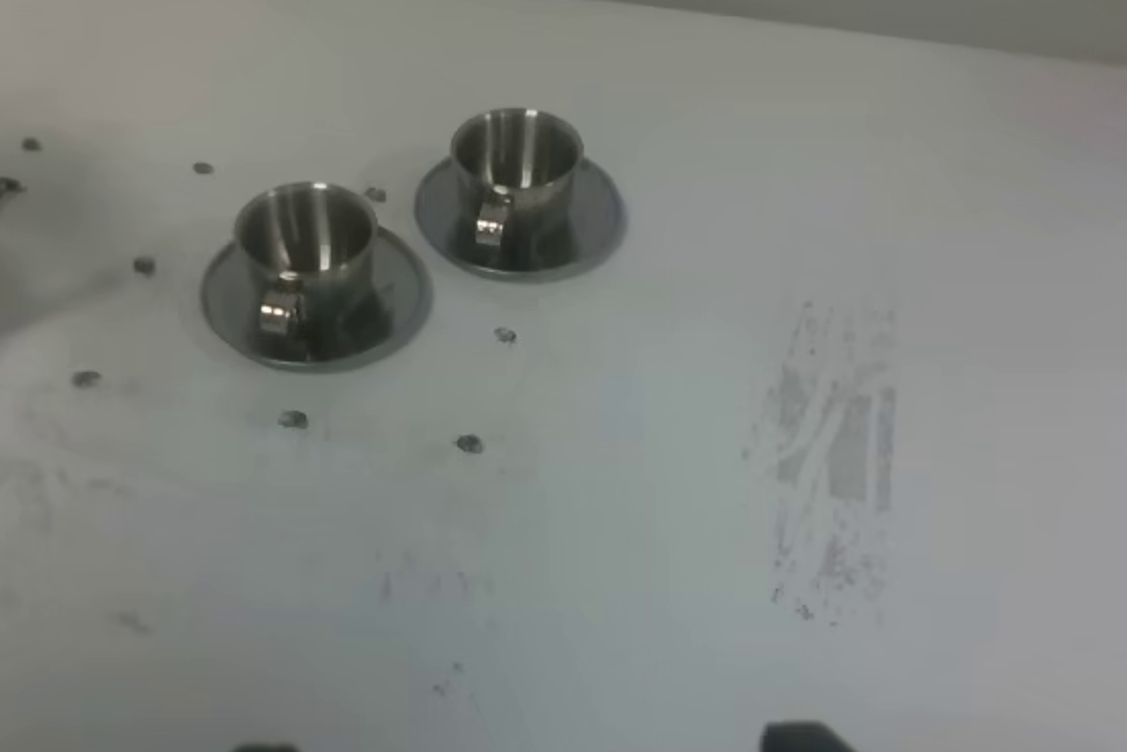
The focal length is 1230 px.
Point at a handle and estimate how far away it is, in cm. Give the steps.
Pixel: (488, 229)
Opposite edges: (486, 245), (498, 195)
Size in pixels = sqrt((498 - 486)^2 + (245 - 195)^2) = 51 px
Real size ≈ 2.2 cm
Distance from the camera = focal length * real size / size in pixels = 1230 * 2.2 / 51 = 53.1 cm
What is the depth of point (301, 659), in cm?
41.1
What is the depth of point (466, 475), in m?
0.464
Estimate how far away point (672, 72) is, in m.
0.647
